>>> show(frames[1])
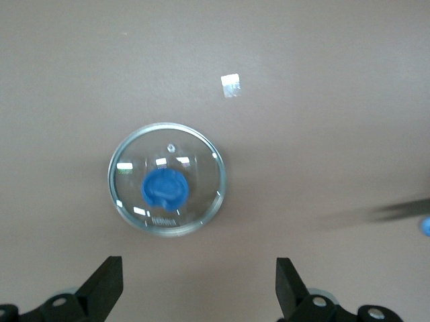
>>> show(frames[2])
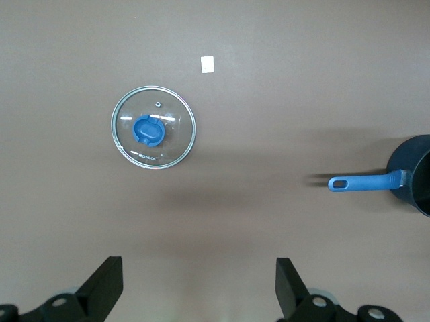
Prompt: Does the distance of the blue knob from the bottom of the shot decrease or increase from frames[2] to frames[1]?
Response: decrease

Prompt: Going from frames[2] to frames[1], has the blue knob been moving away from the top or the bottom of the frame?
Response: the top

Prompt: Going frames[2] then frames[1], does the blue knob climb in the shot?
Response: no

